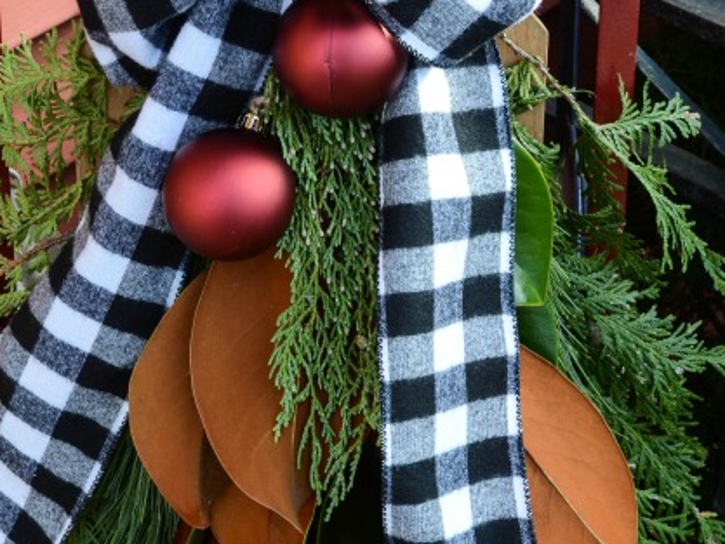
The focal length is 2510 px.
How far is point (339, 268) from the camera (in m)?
1.333
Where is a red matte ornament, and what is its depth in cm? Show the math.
Pixel: (338, 56)
Edges: (287, 14), (393, 96)
Apparent span = sqrt((393 - 287)^2 + (96 - 14)^2) = 134 px
True span ≈ 6.7 cm
Distance = focal length * true span / apparent span = 2510 * 6.7 / 134 = 125.5 cm
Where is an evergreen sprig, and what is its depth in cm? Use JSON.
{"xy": [19, 240], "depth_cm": 149.3}
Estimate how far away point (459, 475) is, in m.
1.354
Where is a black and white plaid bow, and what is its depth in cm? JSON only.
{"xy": [438, 218], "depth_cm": 130.4}
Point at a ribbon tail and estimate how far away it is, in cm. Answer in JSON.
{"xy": [458, 424], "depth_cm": 134.3}
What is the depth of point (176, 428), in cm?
137.6
